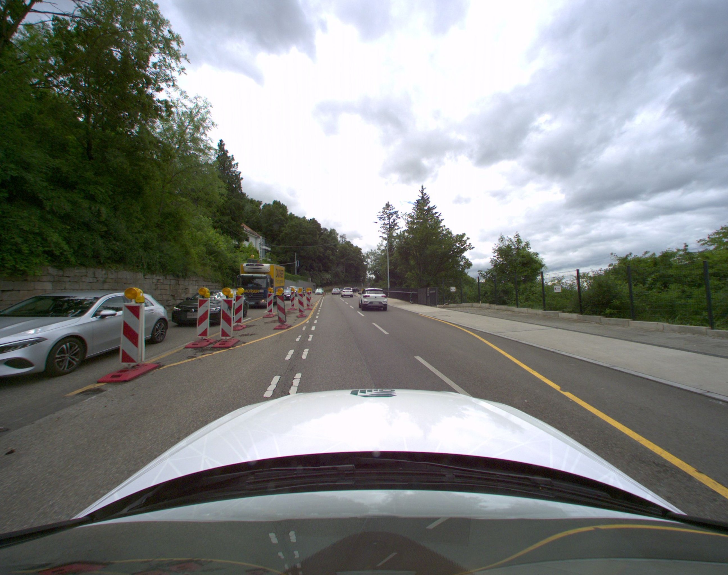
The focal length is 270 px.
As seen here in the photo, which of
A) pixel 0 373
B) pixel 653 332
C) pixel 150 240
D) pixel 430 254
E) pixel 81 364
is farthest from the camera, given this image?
pixel 430 254

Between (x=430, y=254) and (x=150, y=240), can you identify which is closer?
(x=150, y=240)

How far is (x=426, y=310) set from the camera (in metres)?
18.3

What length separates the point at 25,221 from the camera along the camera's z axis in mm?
7510

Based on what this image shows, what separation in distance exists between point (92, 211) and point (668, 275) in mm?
23257

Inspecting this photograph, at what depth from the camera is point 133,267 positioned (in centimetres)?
1247

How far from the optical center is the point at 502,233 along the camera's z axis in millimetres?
21344

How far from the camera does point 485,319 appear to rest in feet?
41.3

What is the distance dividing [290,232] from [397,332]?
7508 cm

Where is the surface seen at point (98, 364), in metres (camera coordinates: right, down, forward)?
(-5.45, 1.56, 5.49)

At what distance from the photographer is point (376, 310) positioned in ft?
61.2

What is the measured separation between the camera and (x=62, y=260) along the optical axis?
29.4 feet

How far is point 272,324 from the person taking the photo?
1135cm

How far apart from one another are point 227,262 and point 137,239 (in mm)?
11777

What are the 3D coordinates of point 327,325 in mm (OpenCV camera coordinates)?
(-1689, 1586, 11147)

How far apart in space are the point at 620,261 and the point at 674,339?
787 cm

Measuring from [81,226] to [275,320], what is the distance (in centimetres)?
756

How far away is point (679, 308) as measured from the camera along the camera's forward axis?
32.4ft

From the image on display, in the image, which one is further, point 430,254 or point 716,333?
point 430,254

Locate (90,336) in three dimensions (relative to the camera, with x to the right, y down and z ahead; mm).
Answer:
(-5469, 980, 5336)

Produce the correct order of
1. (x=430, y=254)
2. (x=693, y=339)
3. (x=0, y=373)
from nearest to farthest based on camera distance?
(x=0, y=373), (x=693, y=339), (x=430, y=254)

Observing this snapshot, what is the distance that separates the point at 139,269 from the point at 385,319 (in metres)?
11.9

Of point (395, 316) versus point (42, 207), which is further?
point (395, 316)
